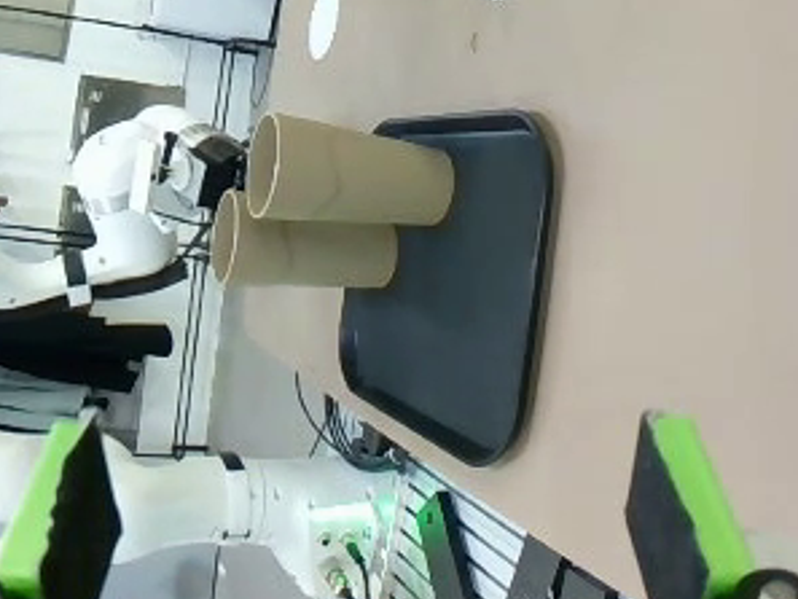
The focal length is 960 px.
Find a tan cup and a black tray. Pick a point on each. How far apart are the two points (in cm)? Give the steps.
Tan cup: at (310, 167), depth ≈ 74.0 cm
Black tray: at (436, 347), depth ≈ 78.6 cm
Offset in the image plane ≈ 18.2 cm
Depth offset = 78.6 - 74.0 = 4.6 cm
Straight-line distance = sqrt(offset in the image plane^2 + depth offset^2) = sqrt(18.2^2 + 4.6^2) = 18.8 cm
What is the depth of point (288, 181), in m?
0.735
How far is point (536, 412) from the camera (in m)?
0.639
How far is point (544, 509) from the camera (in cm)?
61.2
